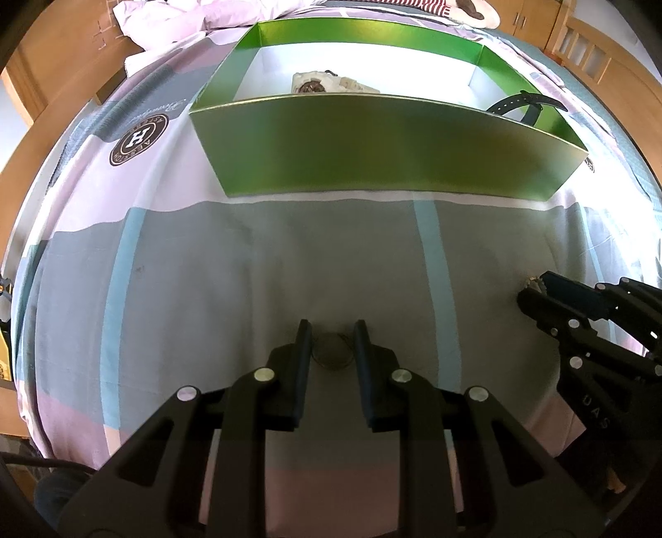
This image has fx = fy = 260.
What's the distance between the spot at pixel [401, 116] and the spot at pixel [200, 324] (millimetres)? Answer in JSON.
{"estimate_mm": 150}
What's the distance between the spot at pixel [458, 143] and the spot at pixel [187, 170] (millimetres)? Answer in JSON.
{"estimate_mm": 191}
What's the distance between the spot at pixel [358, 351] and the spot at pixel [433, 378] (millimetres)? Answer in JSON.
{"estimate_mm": 51}
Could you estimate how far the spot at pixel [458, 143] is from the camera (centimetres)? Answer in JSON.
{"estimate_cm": 12}
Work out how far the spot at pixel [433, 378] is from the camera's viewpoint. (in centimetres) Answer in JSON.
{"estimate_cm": 12}
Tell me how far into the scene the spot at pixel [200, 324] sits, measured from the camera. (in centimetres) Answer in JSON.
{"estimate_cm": 12}
